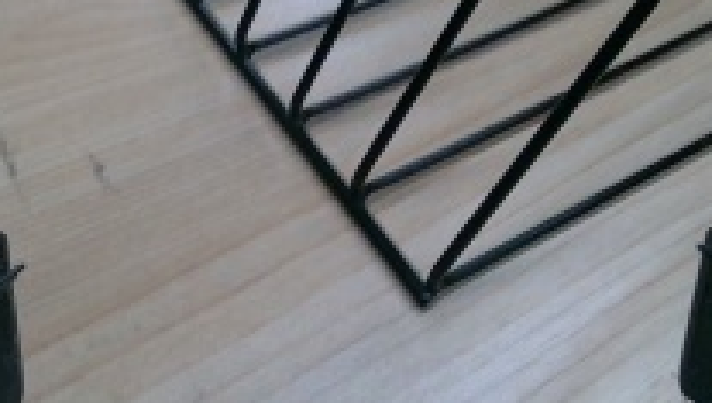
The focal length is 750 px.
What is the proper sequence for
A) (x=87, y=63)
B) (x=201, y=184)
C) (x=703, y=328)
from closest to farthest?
(x=703, y=328), (x=201, y=184), (x=87, y=63)

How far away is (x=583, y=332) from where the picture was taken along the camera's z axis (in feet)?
0.600

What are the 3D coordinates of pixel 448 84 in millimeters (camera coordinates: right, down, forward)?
(27, -35, 229)

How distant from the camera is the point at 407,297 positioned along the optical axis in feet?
0.602

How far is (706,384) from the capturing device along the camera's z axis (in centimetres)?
9.2

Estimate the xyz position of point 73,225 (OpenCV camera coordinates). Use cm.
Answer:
(-7.3, 0.6, 18.6)

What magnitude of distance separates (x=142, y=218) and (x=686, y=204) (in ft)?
0.471

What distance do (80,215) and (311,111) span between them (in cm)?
7.0

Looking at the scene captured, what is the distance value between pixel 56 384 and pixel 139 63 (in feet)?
0.340

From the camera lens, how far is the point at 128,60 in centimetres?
22.3

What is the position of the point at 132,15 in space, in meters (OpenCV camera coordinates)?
(-0.072, -0.060, 0.235)

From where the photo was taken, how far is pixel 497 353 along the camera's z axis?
0.177 meters

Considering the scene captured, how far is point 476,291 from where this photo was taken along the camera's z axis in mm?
187

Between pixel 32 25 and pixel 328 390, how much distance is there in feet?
0.494

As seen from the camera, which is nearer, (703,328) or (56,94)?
(703,328)

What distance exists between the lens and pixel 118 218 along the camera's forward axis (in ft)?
0.619

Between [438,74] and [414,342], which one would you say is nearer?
[414,342]

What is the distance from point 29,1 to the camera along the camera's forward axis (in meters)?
0.235

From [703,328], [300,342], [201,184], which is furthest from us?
[201,184]

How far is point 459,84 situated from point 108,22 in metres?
0.111

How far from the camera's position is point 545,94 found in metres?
0.230

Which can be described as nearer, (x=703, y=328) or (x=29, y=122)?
(x=703, y=328)
